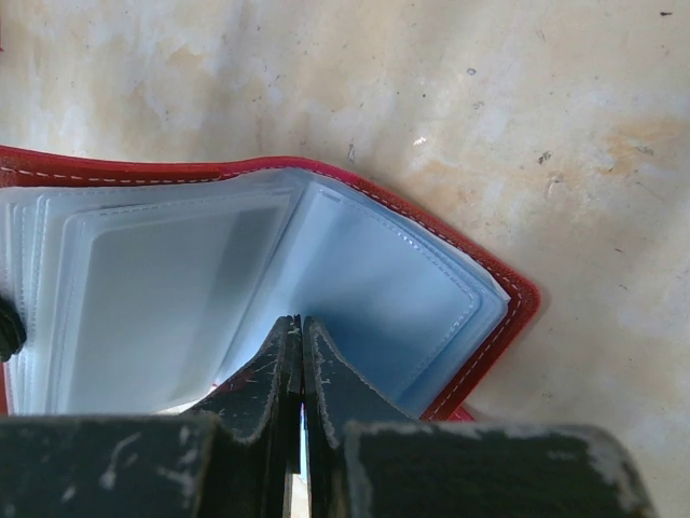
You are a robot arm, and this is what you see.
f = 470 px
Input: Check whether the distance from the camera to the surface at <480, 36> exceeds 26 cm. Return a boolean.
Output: False
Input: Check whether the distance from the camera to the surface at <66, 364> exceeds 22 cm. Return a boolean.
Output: False
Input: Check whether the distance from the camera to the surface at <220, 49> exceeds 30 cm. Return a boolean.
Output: False
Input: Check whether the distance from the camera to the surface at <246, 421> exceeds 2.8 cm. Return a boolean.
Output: True
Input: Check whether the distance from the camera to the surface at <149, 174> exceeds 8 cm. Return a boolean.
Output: True
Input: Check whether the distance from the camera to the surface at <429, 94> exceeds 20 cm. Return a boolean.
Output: False
